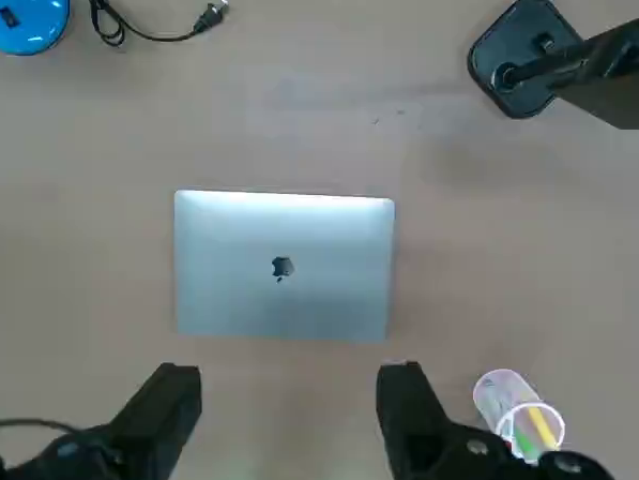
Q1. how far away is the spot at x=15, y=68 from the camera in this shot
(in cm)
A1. Approx. 54.8 cm.

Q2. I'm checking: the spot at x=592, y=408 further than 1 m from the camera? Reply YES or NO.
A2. NO.

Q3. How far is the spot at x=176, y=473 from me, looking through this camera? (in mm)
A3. Approx. 663 mm.

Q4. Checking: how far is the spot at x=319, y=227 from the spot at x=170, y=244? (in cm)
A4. Approx. 21.5 cm.

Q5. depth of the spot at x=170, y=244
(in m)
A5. Approx. 0.592 m.

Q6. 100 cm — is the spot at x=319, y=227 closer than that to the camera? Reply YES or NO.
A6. YES.

